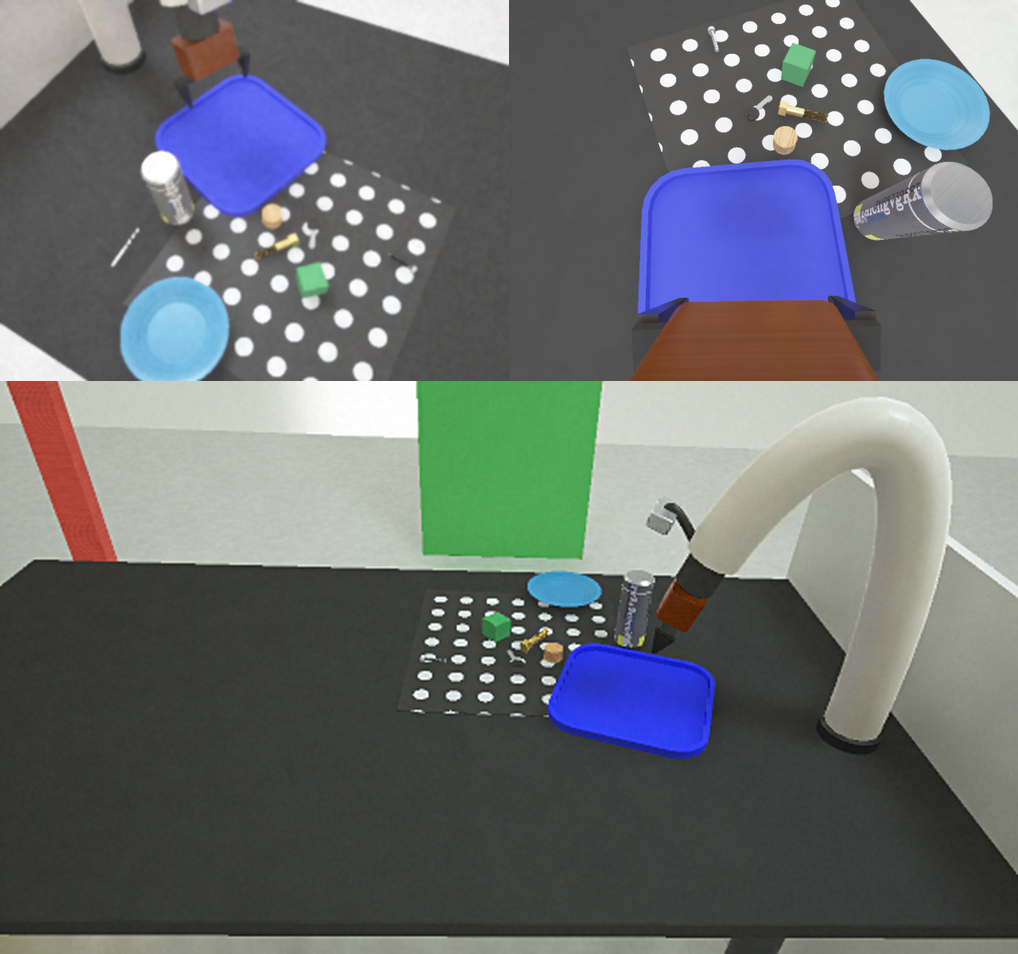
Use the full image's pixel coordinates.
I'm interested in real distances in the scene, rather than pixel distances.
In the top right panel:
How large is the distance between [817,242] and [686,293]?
167 mm

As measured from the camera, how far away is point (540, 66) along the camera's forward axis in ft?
1.144

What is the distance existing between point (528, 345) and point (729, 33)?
48.8cm

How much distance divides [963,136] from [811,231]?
0.827 ft

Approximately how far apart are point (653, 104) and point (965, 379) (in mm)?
516

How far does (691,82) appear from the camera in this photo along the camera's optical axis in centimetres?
34.5

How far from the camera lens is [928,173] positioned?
0.173m

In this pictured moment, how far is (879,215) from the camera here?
0.229 metres

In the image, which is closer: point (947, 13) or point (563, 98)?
point (563, 98)

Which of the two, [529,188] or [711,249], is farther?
[529,188]

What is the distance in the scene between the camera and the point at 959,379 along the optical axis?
0.253 m

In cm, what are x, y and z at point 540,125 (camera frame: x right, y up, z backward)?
(-31.5, 9.3, -32.3)

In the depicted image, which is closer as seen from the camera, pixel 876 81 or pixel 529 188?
pixel 529 188

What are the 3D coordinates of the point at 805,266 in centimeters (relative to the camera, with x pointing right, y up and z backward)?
(5.0, -9.2, -27.6)

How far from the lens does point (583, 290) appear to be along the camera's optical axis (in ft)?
0.880

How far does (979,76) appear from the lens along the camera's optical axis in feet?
5.005

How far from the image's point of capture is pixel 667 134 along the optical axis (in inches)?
12.64
